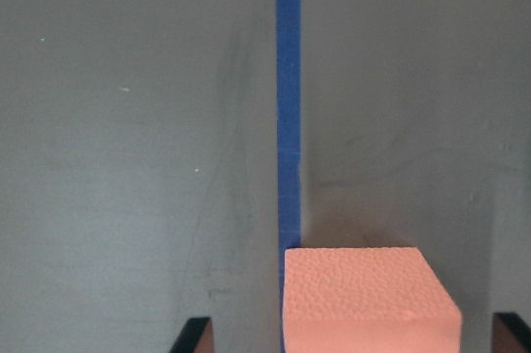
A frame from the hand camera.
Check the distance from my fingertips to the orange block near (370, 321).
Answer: 13 mm
